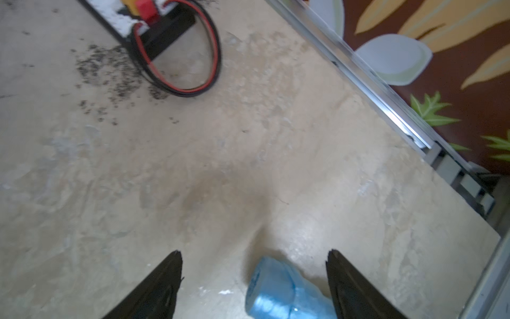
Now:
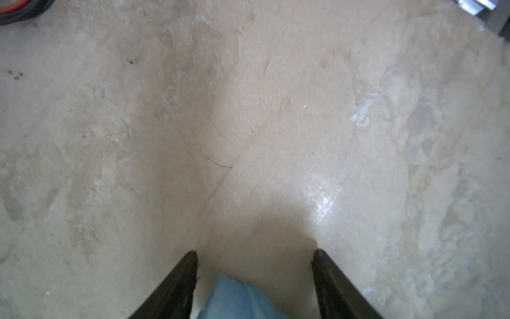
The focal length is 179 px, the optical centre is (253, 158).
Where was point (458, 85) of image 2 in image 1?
[411, 186]
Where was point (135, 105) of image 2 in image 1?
[240, 155]
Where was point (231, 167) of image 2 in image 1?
[288, 203]
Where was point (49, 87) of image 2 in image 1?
[192, 132]
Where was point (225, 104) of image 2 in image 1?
[291, 166]
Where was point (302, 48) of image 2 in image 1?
[335, 148]
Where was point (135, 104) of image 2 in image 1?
[240, 154]
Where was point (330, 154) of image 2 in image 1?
[344, 208]
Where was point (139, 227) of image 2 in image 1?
[225, 229]
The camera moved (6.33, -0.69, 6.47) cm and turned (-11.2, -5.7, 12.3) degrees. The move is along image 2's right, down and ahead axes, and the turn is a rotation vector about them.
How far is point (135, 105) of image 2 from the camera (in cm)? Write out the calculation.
In image 1: (240, 155)
Lens distortion: small
Without the rotation = (240, 155) rotated by (11.2, 5.7, -12.3) degrees = (254, 121)
Shift in x = 254 − 135 = 119 px
Pixels from centre = 254 − 253 = 1 px
Depth = (focal length × move right − pixels from centre × move ahead) / shift = (179 × 6.33 − 1 × 6.47) / 119 = (1133.07 − 6.47) / 119 = 1126.6 / 119 = 9.5 cm
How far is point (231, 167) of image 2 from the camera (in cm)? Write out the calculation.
In image 1: (288, 203)
Lens distortion: small
Without the rotation = (288, 203) rotated by (11.2, 5.7, -12.3) degrees = (311, 158)
Shift in x = 311 − 231 = 80 px
Pixels from centre = 311 − 253 = 58 px
Depth = (focal length × move right − pixels from centre × move ahead) / shift = (179 × 6.33 − 58 × 6.47) / 80 = (1133.07 − 375.26) / 80 = 757.81 / 80 = 9.5 cm
